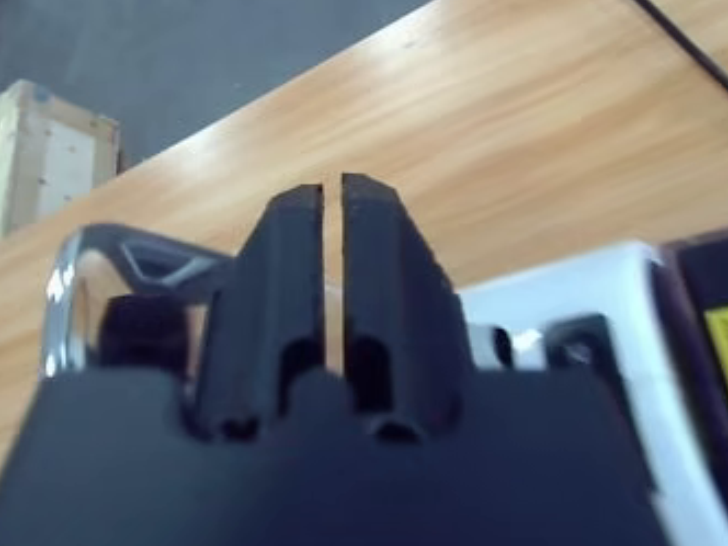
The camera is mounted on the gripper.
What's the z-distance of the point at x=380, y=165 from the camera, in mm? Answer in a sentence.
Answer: From where the picture was taken, the point at x=380, y=165 is about 525 millimeters away.
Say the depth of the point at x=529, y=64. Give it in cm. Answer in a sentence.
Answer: In this image, the depth of the point at x=529, y=64 is roughly 47.0 centimeters.
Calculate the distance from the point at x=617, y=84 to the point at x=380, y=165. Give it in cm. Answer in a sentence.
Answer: Taking depth into account, the point at x=617, y=84 and the point at x=380, y=165 are 18.3 centimeters apart.
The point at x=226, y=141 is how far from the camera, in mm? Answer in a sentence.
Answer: The depth of the point at x=226, y=141 is 639 millimeters.
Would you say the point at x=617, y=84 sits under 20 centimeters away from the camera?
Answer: No.
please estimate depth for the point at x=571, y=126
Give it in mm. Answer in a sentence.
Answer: From where the picture was taken, the point at x=571, y=126 is about 444 millimeters away.
